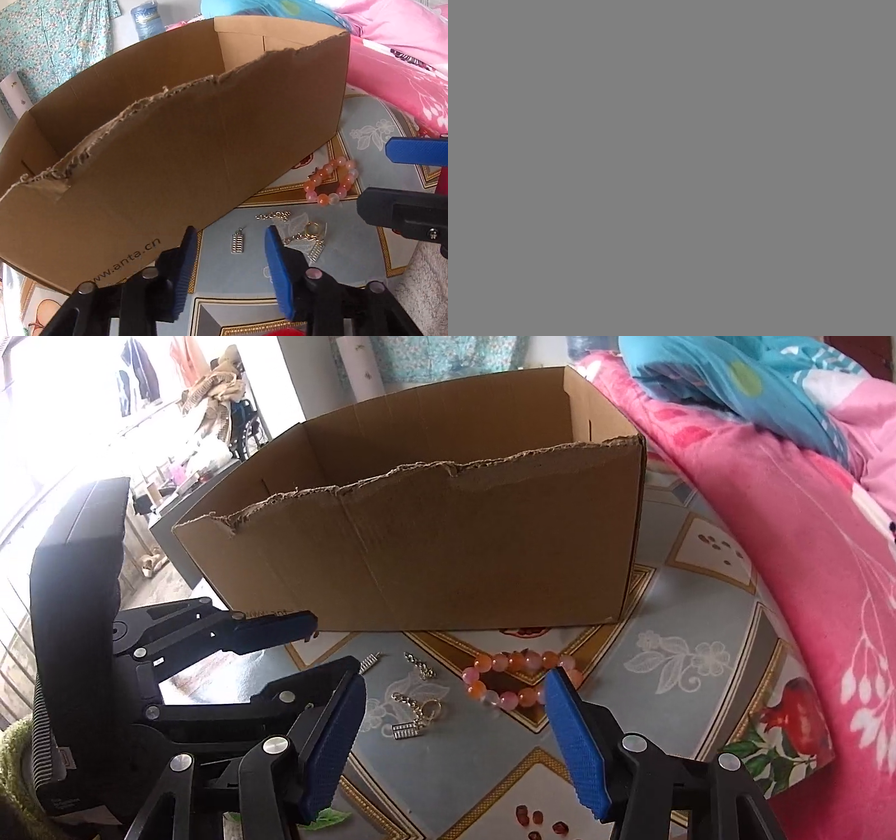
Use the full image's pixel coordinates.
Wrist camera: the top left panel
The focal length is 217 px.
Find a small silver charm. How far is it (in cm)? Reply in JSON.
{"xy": [238, 244], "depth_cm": 15.1}
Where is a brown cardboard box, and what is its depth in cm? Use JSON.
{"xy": [175, 155], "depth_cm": 10.5}
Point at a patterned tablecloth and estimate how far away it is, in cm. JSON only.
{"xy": [234, 281], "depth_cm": 13.3}
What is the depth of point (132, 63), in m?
0.233
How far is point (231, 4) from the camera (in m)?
0.377
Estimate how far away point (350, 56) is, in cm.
28.7
